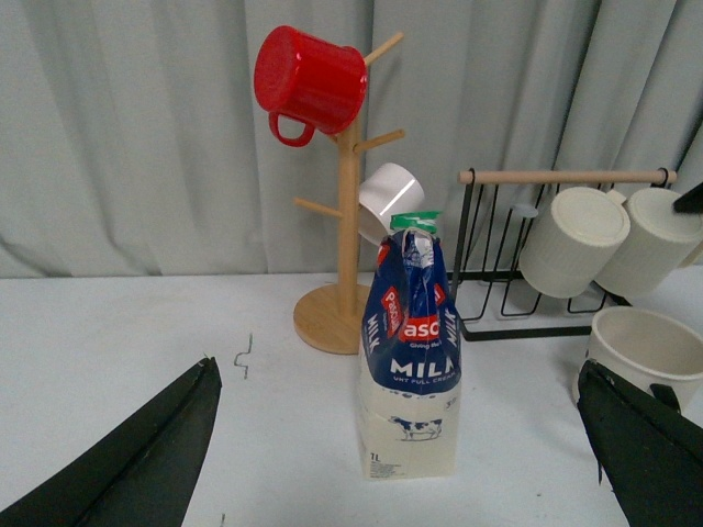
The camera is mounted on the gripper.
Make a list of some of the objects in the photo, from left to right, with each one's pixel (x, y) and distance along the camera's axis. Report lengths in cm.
1. red mug: [316, 82], 33.3 cm
2. wooden mug tree: [327, 317], 50.7 cm
3. white mug: [391, 190], 46.1 cm
4. blue and white milk carton: [408, 413], 29.4 cm
5. black dish rack: [500, 273], 60.7 cm
6. white mug: [567, 246], 41.4 cm
7. white mug: [645, 348], 41.6 cm
8. white mug: [660, 239], 41.1 cm

